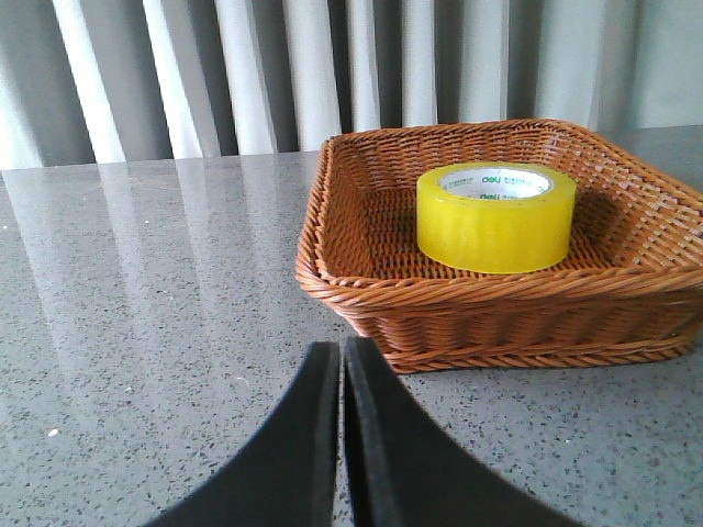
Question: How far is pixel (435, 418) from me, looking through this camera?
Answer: 10.4 in

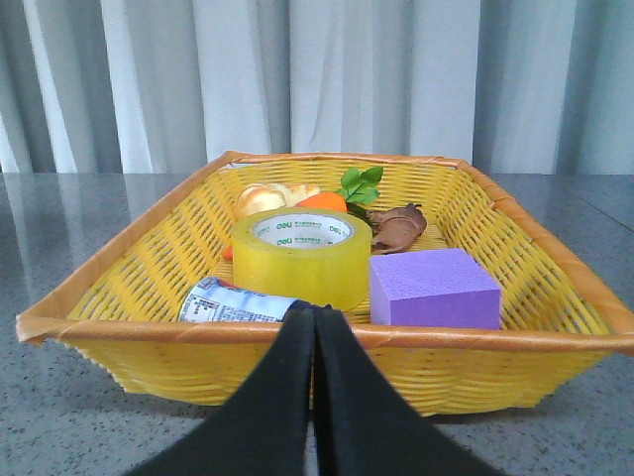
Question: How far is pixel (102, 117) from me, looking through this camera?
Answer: 29.4 in

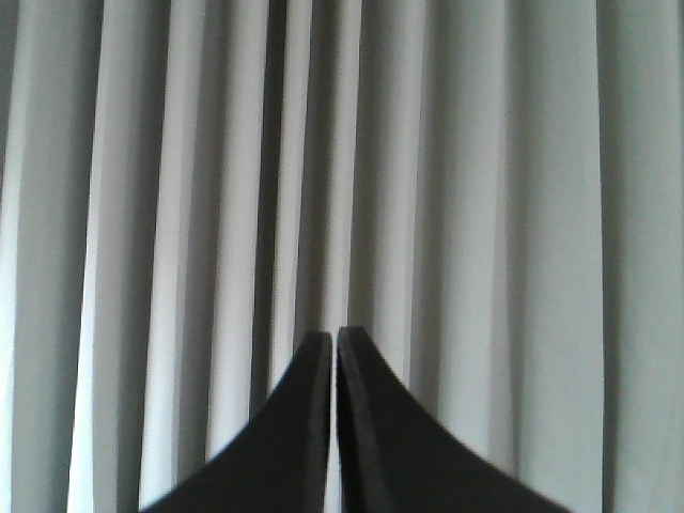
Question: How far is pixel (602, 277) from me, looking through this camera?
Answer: 31.5 in

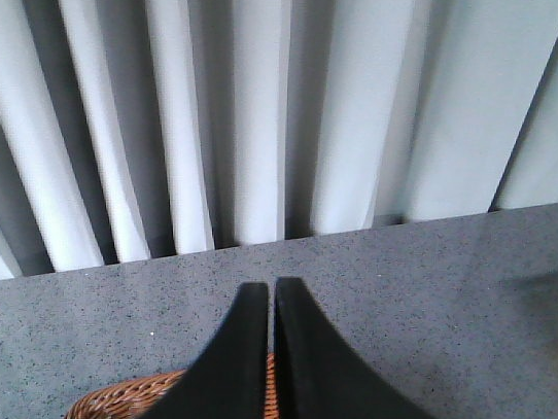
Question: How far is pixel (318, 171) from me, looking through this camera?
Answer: 24.8 in

